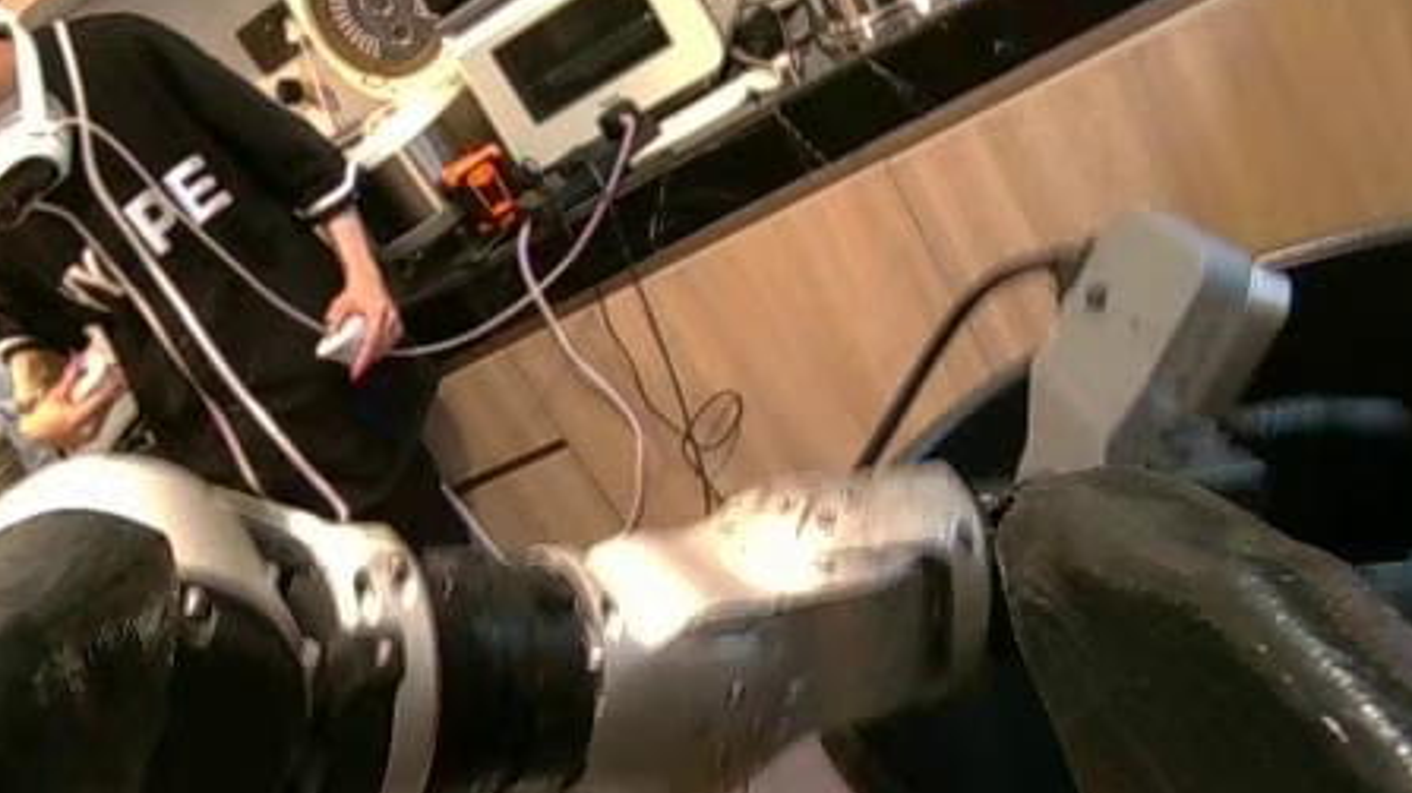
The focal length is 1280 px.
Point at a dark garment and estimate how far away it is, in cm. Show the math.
Pixel: (118, 266)
Opposite edges: (139, 406), (315, 132)
Apparent size = √((315 − 139)² + (406 − 132)²) = 326 px
Real size ≈ 32.5 cm
Depth = focal length × real size ÷ apparent size = 1280 × 32.5 ÷ 326 = 127.6 cm
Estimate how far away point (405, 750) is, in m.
0.253
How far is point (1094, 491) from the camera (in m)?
0.094
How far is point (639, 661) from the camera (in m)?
0.272
